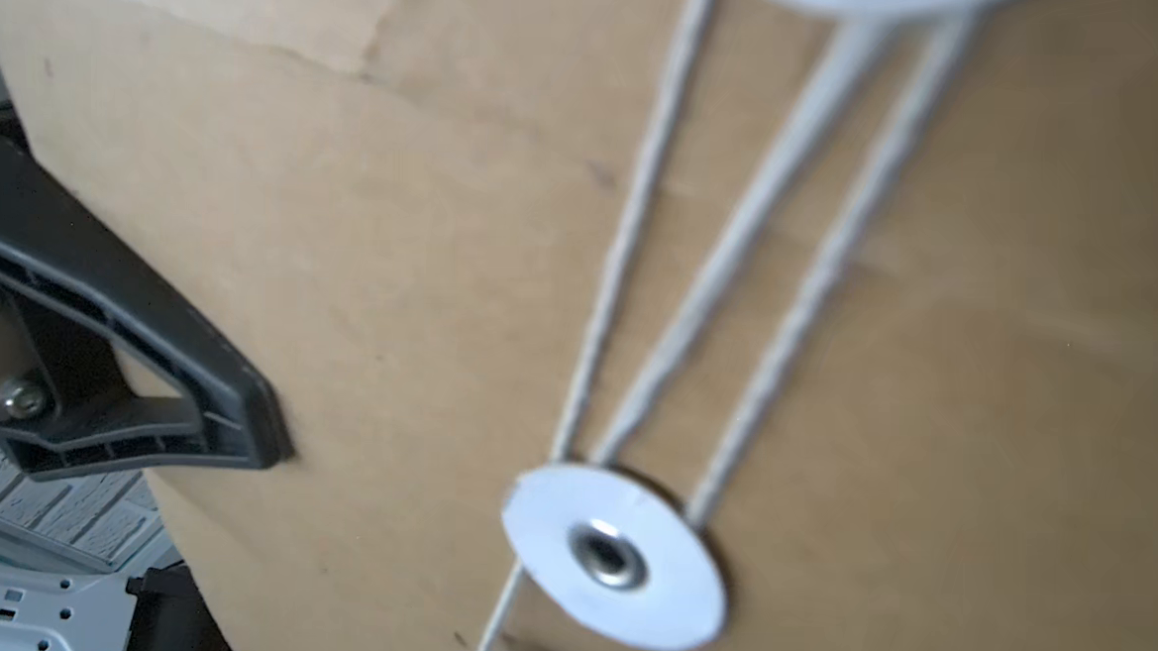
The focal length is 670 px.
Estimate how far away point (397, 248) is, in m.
0.065
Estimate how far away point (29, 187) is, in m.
0.110
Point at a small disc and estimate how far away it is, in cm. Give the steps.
Position in the image: (608, 549)
Endpoints: (528, 472), (705, 642)
Size in pixels = √((705 − 528)² + (642 − 472)²) = 245 px
Physical size ≈ 2.4 cm
Depth = focal length × physical size / size in pixels = 670 × 2.4 / 245 = 6.6 cm
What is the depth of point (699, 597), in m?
0.065
